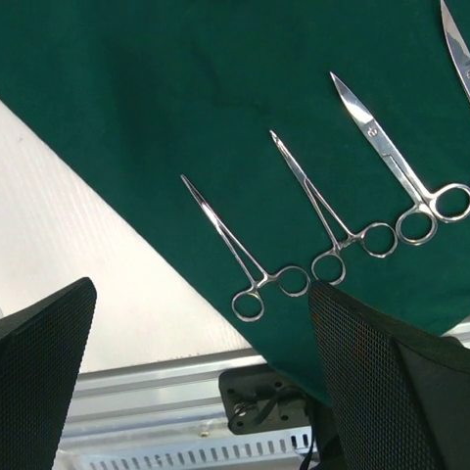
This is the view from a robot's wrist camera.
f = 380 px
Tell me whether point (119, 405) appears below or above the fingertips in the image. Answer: Point (119, 405) appears below the fingertips in the image.
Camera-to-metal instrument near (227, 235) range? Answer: Roughly 10.8in.
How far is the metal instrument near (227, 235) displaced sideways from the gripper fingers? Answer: It's 0.7in right.
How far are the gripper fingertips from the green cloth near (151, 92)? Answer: 5.7in, roughly.
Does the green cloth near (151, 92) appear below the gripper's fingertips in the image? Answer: No.
